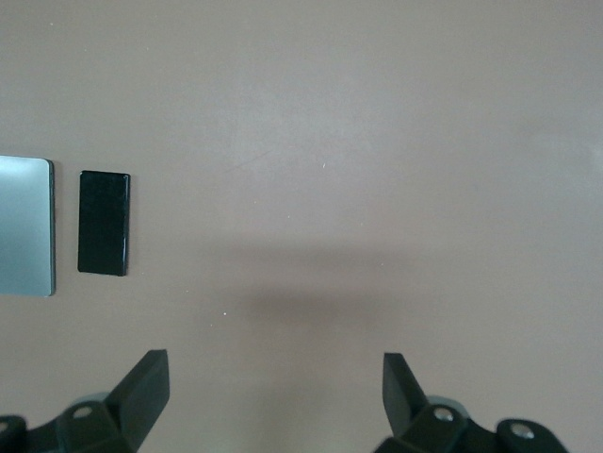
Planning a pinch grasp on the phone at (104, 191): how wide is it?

7.5 cm

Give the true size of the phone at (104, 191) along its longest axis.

15.6 cm

